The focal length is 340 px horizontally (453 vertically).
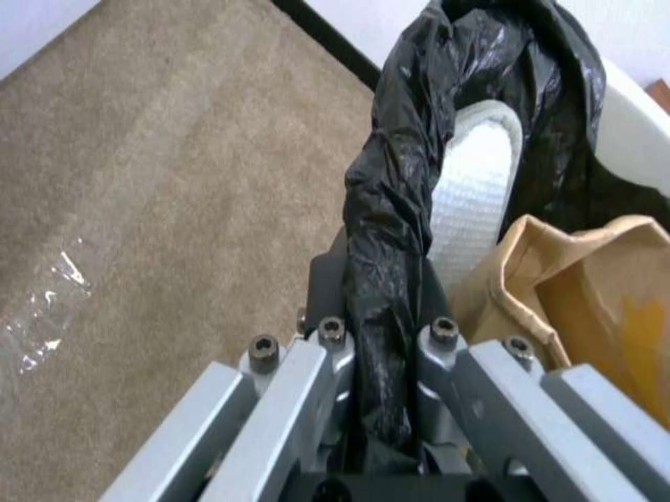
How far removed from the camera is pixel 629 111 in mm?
160

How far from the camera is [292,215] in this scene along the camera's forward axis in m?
0.641

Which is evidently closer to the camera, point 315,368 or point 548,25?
point 315,368

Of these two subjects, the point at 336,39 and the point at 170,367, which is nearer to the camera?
the point at 170,367

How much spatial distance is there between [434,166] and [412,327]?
0.049 metres

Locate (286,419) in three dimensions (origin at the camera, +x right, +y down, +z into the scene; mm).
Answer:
(-10, 26, 69)

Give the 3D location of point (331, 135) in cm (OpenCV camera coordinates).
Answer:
(-0.7, -20.1, 78.9)

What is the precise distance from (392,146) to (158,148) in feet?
1.779

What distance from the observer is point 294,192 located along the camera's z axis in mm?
667

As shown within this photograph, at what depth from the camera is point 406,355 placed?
0.098 meters

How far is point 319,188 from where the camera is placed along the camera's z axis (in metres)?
0.704

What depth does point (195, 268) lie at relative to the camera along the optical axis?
1.671 feet

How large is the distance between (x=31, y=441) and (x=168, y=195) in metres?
0.284

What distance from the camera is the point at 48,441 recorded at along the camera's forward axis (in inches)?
14.17

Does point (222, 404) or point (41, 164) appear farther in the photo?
point (41, 164)

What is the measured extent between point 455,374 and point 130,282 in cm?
48.0

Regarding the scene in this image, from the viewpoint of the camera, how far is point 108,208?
0.477 meters
